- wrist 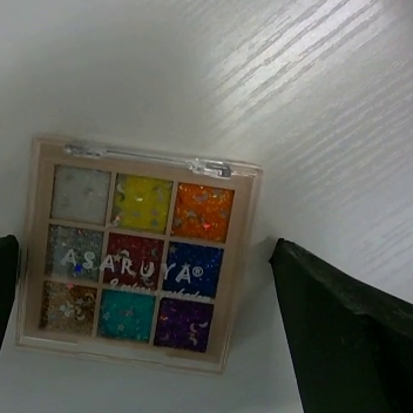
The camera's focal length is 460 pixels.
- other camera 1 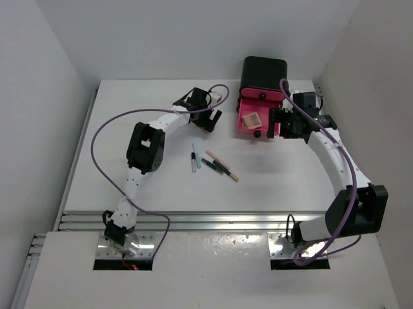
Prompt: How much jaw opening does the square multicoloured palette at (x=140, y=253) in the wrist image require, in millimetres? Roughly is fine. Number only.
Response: 69

